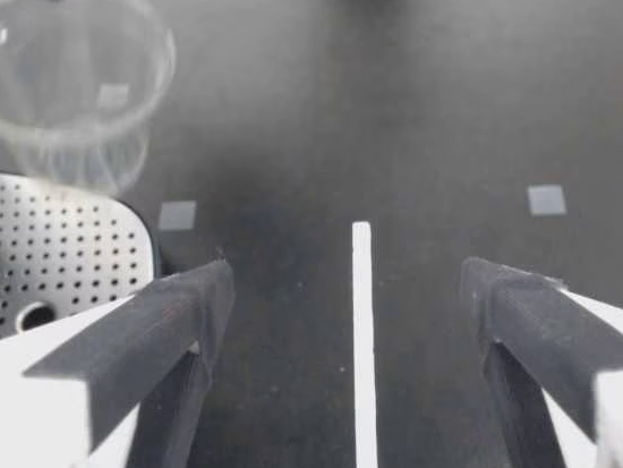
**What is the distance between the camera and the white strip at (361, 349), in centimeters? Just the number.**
37.3

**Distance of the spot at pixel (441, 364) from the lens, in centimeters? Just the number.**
36.5

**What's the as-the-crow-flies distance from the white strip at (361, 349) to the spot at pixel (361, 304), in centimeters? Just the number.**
2.6

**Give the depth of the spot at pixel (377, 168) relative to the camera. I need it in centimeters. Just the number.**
43.1

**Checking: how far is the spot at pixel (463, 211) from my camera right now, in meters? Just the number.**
0.411

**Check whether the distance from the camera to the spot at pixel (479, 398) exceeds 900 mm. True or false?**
False.

